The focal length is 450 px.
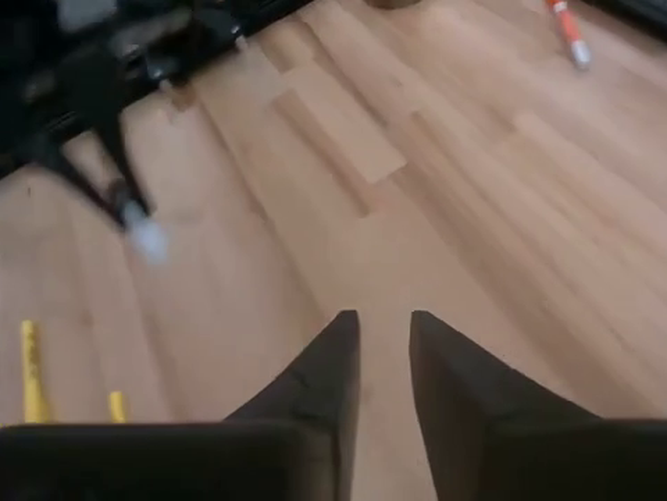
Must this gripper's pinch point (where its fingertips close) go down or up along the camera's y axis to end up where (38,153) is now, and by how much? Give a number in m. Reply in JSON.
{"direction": "up", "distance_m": 0.064}

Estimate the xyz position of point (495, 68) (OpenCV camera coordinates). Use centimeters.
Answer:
(15.9, -17.8, 43.7)

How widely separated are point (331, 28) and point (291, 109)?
13.4 cm

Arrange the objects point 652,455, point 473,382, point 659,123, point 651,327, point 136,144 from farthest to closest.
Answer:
point 136,144 → point 659,123 → point 651,327 → point 473,382 → point 652,455

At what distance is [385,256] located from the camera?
1.194 feet

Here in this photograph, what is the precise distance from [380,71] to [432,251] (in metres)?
0.229

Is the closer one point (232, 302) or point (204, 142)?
point (232, 302)

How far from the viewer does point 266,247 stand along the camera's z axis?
40.0cm

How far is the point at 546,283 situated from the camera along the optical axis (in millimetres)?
319

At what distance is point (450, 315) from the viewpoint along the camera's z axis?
0.326m

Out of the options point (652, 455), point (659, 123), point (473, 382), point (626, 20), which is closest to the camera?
point (652, 455)

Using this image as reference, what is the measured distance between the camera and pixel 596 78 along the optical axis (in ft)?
1.311

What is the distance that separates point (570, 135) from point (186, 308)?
0.359 meters

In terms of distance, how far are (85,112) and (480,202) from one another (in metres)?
0.283

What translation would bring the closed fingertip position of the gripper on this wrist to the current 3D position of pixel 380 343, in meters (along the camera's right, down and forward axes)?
(0.021, 0.049, 0.221)

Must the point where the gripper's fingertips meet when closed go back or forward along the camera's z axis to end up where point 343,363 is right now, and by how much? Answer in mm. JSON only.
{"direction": "back", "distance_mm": 33}

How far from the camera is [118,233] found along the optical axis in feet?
1.501

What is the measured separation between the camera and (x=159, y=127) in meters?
0.529

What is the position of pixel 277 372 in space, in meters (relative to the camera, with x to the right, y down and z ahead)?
(-0.042, 0.091, 0.338)

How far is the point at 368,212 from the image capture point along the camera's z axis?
0.391 metres

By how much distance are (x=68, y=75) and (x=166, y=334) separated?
231 millimetres

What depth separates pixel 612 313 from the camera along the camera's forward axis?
0.973 ft

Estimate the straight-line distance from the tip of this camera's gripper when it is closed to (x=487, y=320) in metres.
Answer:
0.231

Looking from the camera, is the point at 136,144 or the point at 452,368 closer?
the point at 452,368

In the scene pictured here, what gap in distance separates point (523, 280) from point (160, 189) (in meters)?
0.362

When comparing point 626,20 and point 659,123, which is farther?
point 626,20

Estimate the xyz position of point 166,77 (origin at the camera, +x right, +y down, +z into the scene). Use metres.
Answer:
(-0.205, -0.212, 0.555)
